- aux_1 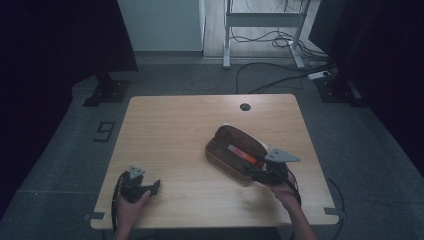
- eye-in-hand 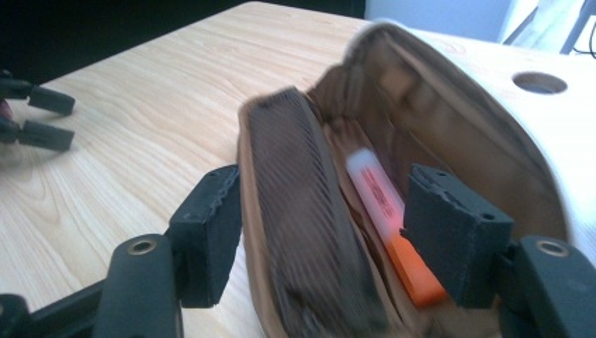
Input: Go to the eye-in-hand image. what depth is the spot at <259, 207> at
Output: approximately 19.1 centimeters
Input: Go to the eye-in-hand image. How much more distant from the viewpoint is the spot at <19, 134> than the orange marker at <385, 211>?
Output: approximately 7.5 centimeters
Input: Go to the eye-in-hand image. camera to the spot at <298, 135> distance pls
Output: approximately 21.6 centimeters
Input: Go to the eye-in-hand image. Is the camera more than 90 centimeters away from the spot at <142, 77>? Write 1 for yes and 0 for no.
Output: 0
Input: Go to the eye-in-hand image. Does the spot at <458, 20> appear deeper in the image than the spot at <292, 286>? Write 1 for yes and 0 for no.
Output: 1
